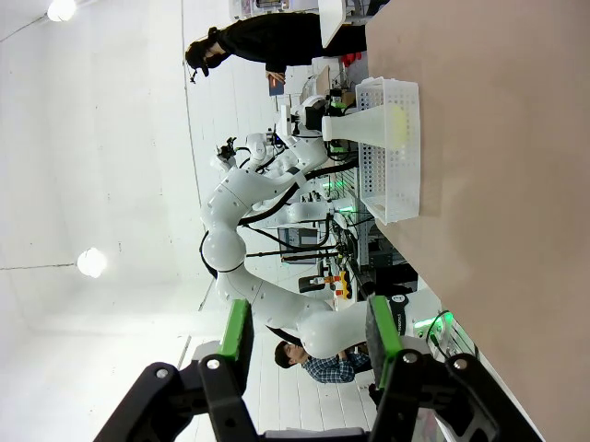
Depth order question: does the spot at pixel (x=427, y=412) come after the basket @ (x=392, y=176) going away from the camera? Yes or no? yes
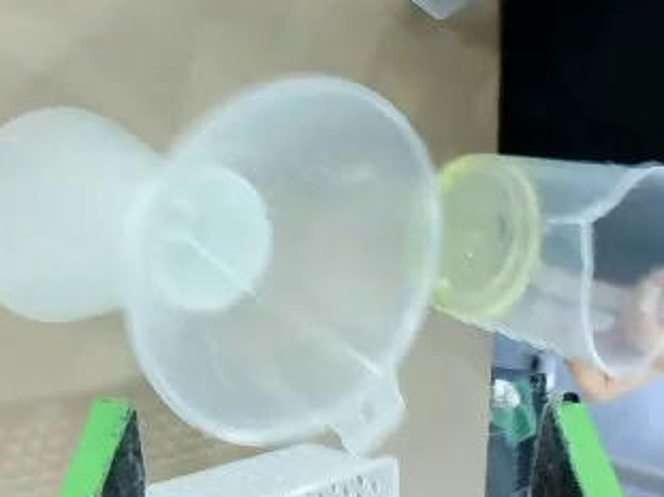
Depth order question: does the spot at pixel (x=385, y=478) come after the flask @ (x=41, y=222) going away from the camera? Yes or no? yes
